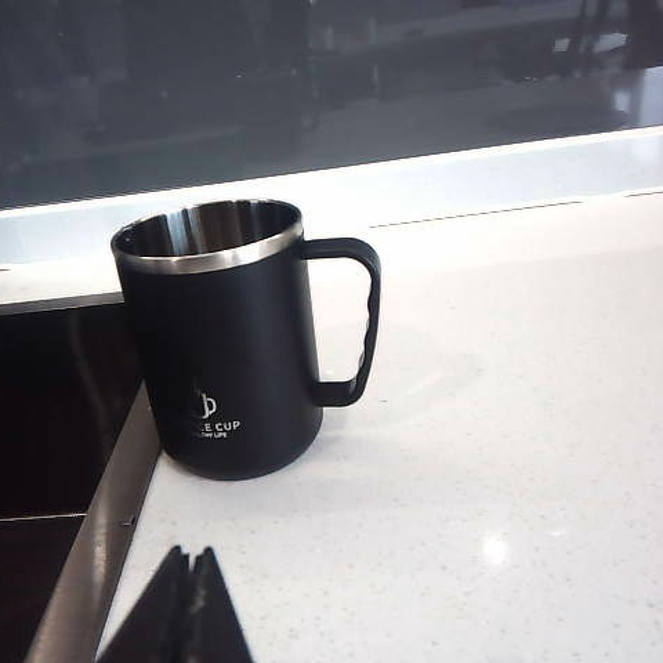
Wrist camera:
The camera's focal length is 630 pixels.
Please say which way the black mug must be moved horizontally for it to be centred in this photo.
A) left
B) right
B)
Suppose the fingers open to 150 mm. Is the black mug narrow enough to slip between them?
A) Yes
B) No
A)
